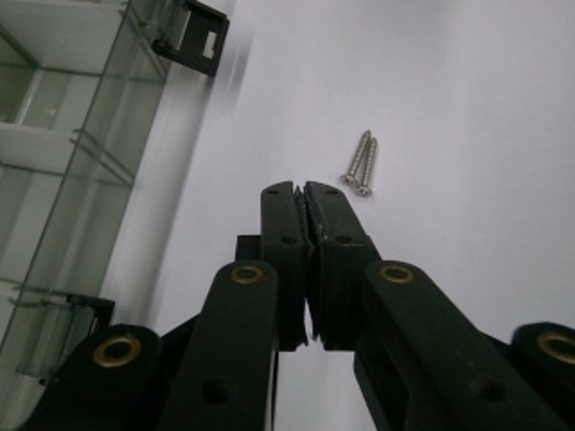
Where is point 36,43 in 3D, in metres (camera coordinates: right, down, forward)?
(-0.103, -0.071, 0.155)

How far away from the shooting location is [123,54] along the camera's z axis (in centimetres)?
12.7

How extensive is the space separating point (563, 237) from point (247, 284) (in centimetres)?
12.6

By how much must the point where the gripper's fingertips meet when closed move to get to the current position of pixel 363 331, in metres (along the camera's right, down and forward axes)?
(0.009, 0.017, -0.035)

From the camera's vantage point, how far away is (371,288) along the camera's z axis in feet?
0.23

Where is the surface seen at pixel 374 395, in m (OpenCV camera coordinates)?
(0.016, 0.033, 0.071)

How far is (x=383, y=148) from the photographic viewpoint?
0.15m

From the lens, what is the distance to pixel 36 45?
0.16 m

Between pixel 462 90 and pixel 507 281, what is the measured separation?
7.6 cm

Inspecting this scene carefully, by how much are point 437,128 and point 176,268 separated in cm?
11.4

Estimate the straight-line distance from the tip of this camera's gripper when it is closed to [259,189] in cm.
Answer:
4.5

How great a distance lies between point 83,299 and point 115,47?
8.2 centimetres

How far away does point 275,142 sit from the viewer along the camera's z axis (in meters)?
0.16

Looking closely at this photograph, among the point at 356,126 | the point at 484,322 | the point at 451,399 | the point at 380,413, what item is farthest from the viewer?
the point at 356,126

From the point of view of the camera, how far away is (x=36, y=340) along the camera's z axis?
10.5 centimetres

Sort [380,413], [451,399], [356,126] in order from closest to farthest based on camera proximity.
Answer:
[451,399]
[380,413]
[356,126]

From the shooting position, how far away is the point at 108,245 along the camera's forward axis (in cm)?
14.3

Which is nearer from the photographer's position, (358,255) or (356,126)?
(358,255)

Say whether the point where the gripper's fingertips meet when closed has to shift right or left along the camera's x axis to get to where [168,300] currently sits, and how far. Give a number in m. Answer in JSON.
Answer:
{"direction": "left", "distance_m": 0.050}

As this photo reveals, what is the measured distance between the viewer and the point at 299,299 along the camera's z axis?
0.262 feet

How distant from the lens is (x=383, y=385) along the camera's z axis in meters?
0.07

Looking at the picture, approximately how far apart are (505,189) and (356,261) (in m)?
0.10

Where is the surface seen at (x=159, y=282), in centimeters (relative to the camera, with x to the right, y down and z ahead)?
(-4.8, 2.5, 14.3)

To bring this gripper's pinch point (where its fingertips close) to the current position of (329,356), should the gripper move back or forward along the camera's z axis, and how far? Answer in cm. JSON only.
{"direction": "forward", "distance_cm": 2.0}

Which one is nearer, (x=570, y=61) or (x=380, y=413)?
(x=380, y=413)

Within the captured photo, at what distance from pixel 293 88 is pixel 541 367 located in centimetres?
13.5

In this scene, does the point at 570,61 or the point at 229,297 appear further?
the point at 570,61
